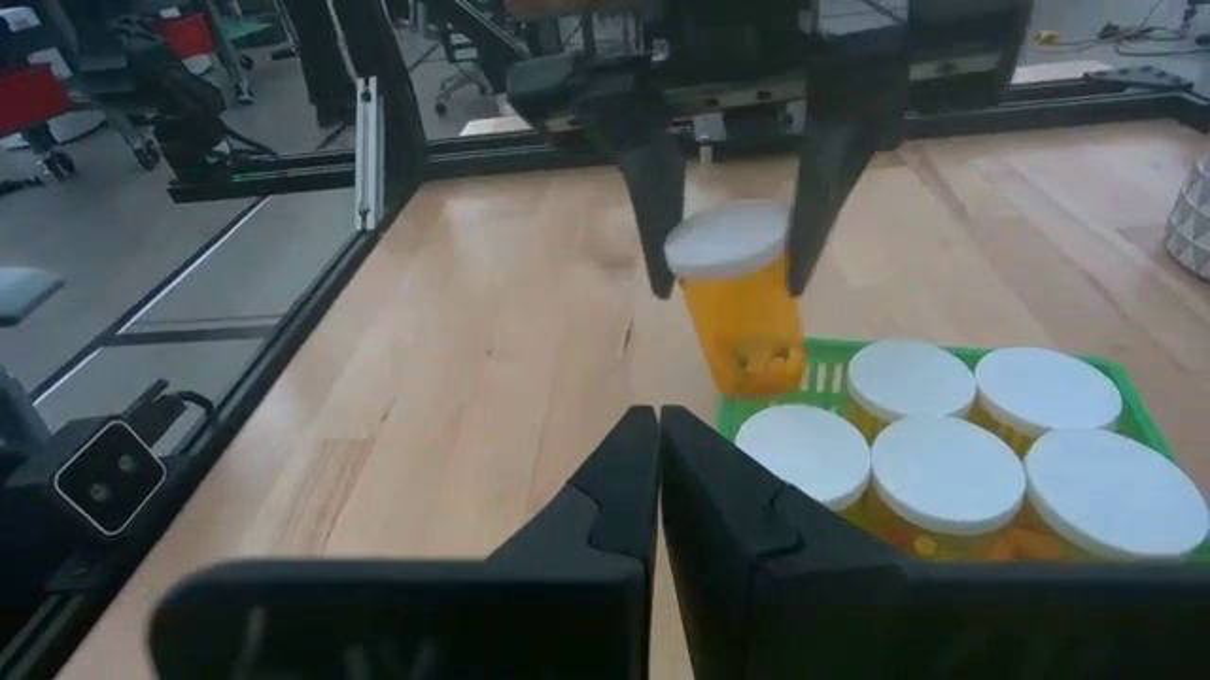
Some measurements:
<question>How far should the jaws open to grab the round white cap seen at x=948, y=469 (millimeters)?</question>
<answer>45 millimeters</answer>
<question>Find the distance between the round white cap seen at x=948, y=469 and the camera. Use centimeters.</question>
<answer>19.6 centimeters</answer>
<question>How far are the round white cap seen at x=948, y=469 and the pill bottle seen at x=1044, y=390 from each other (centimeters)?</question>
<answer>6.0 centimeters</answer>
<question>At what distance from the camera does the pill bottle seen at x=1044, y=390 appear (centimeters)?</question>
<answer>22.1 centimeters</answer>
